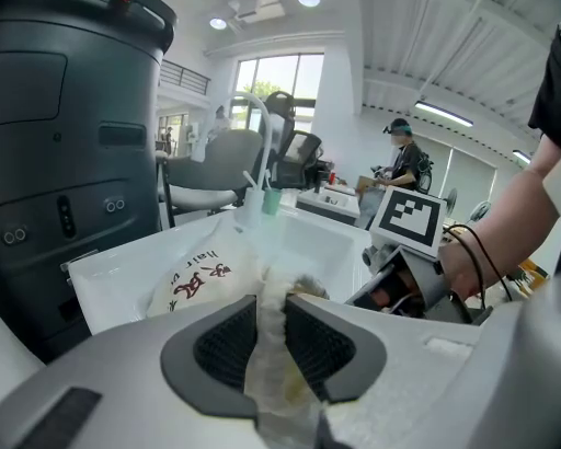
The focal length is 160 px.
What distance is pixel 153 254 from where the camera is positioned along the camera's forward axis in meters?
0.26

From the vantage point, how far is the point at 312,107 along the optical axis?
4.30 m

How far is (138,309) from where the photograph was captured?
173 mm

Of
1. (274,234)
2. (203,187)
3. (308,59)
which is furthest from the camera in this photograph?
(308,59)

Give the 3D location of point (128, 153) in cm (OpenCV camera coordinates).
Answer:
(-35.7, -16.1, 27.9)

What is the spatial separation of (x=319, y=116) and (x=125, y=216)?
16.509ft

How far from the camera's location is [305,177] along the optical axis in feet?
6.51

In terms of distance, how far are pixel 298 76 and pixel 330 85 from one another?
1.35 meters

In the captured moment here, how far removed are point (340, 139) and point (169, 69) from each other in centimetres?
597.1

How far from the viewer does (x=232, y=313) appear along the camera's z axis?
0.264 feet

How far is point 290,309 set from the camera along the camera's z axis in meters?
0.10

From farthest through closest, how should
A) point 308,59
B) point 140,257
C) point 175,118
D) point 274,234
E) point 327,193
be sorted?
point 175,118 > point 308,59 > point 327,193 > point 274,234 > point 140,257

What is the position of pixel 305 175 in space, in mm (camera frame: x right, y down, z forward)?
(309, -601, 1984)

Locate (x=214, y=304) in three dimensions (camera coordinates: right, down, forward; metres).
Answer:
(-0.038, 0.048, 0.089)

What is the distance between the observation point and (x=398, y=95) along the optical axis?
8.278ft

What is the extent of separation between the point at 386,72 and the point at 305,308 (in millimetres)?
3721

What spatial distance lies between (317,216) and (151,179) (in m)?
0.63

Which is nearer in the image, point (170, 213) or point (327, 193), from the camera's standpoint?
point (170, 213)

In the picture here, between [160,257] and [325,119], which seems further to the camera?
[325,119]

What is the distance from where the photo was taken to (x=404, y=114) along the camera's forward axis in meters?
3.20

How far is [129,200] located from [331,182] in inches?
87.22

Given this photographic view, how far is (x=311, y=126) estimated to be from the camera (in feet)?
13.92

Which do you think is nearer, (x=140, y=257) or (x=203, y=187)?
(x=140, y=257)
